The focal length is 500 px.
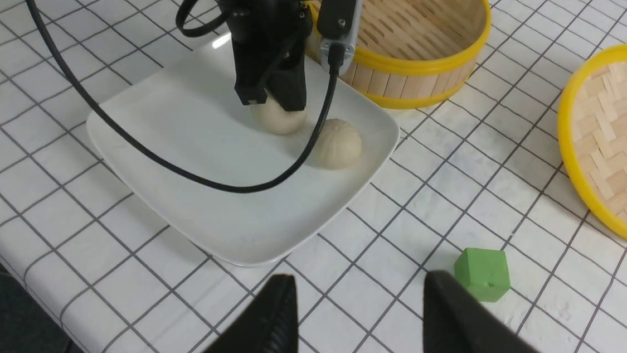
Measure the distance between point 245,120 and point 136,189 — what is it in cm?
13.4

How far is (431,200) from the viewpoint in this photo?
1.634 feet

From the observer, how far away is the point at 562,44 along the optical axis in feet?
2.187

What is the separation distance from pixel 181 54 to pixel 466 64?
31.7 centimetres

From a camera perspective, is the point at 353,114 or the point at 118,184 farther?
the point at 353,114

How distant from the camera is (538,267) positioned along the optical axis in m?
0.466

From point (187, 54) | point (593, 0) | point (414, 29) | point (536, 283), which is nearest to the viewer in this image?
point (536, 283)

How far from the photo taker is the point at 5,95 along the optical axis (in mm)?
523

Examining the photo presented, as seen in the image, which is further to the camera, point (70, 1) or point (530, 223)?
point (70, 1)

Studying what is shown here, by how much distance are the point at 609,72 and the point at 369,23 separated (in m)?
0.273

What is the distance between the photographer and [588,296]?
0.454m

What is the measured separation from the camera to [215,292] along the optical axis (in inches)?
16.65

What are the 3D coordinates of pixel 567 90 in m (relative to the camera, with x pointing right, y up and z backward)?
(0.261, 0.088, -0.511)

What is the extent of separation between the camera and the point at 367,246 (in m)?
0.462

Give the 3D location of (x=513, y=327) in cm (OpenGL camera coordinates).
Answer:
(17.2, -13.0, -42.9)

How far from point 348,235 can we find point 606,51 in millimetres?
344

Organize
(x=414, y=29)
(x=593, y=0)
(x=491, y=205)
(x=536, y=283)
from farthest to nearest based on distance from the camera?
(x=593, y=0) > (x=414, y=29) > (x=491, y=205) > (x=536, y=283)

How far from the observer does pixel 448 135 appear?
55.1 centimetres

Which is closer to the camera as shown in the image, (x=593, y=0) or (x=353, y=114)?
(x=353, y=114)

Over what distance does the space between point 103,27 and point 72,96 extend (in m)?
0.108

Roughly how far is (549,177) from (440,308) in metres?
0.483

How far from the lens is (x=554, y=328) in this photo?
432 millimetres

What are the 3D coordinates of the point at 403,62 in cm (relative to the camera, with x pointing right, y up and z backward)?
(9.3, 11.8, -51.8)
